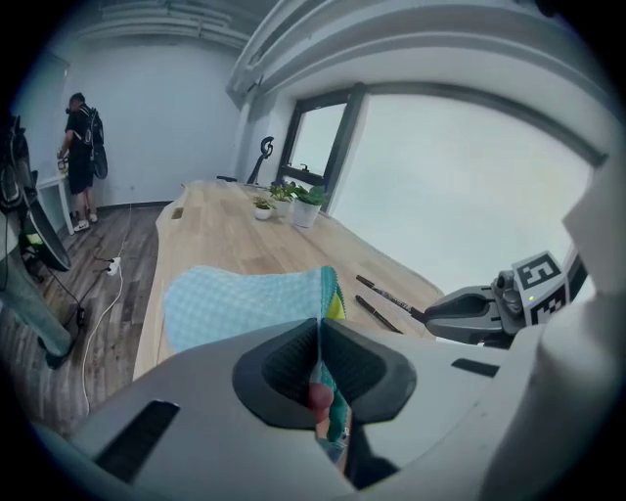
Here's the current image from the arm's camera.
<question>Who is nearer to the camera, the spot at <322, 228> or the spot at <199, 134>?</question>
<answer>the spot at <322, 228></answer>
<question>how about the spot at <324, 234>, is it farther than 0.3 metres from the camera
Yes or no?</question>
<answer>yes</answer>
<question>What's the distance to the spot at <295, 129> from the camera position?</question>
<answer>approx. 1.50 metres</answer>
<question>How much depth separates the spot at <279, 131> from the spot at <216, 152>?</question>
<answer>approx. 0.40 metres</answer>
